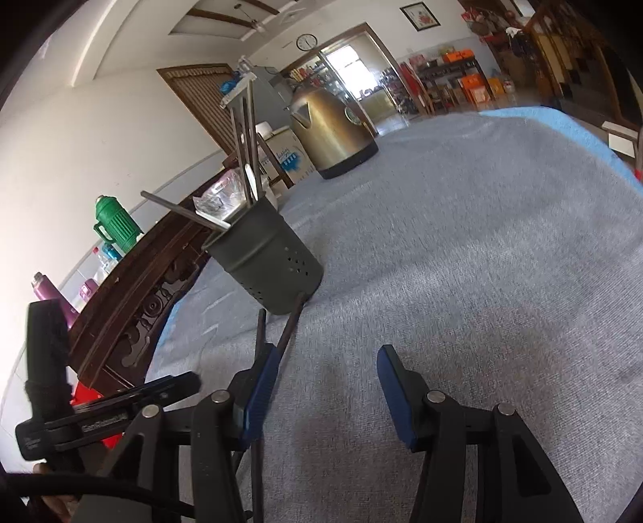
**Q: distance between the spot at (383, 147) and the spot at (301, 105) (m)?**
0.207 meters

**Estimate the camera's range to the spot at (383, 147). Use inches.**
19.4 inches

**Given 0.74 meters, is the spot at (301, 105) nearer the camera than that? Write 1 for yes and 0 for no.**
1

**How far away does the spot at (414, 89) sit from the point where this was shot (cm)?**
296.6 centimeters

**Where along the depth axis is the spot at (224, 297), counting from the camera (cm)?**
38.5 centimeters

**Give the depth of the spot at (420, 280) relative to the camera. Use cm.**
17.1 centimeters

